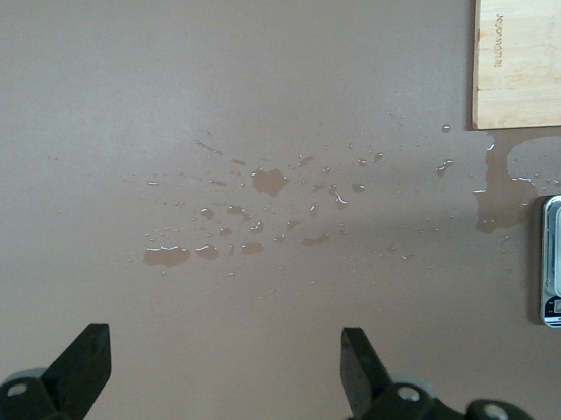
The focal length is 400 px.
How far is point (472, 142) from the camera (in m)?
0.577
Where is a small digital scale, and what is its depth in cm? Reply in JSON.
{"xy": [558, 206], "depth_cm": 55.8}
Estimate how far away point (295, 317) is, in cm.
62.7
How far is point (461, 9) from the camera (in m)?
0.550
